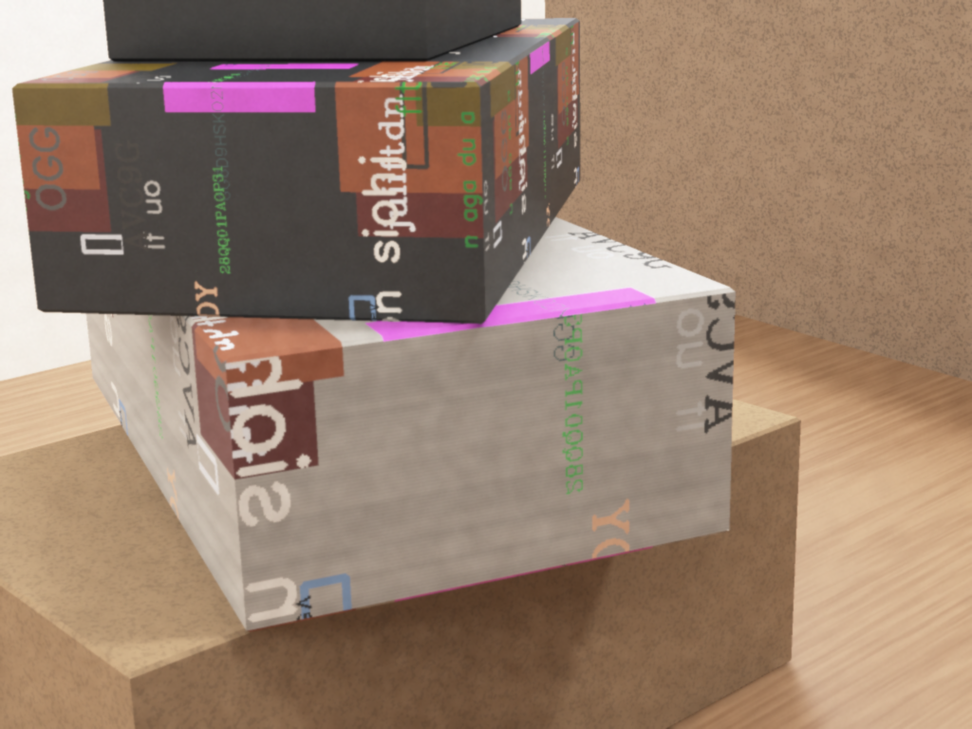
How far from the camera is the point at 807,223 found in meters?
0.673

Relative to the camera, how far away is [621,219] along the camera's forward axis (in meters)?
0.779

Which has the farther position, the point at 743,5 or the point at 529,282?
the point at 743,5

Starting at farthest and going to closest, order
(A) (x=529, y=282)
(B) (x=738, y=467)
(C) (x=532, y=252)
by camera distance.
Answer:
1. (B) (x=738, y=467)
2. (C) (x=532, y=252)
3. (A) (x=529, y=282)

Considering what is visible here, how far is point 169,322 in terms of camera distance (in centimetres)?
29.7

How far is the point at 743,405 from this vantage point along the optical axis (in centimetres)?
38.3

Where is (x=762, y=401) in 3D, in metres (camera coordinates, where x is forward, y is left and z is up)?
(0.597, -0.110, -0.015)

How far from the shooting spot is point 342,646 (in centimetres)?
28.8

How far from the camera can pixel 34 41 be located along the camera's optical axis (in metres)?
2.786

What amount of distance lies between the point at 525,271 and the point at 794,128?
39.2 centimetres

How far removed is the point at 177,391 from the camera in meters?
0.300

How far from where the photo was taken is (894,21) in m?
0.612

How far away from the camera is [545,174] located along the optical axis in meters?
0.338

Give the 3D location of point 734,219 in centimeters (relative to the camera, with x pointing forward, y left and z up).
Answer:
(71.1, -11.8, 6.9)

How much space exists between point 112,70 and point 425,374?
0.088 metres

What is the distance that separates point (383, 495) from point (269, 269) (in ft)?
0.152

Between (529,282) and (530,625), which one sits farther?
(530,625)

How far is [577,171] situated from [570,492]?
131 mm

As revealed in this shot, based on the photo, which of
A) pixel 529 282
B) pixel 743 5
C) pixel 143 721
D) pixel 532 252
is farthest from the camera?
pixel 743 5

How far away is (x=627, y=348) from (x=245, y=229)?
75 millimetres

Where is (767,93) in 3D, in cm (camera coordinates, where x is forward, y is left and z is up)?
(67.8, -12.7, 12.2)

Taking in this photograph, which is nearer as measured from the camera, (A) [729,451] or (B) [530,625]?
(A) [729,451]

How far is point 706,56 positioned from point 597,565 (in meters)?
0.424
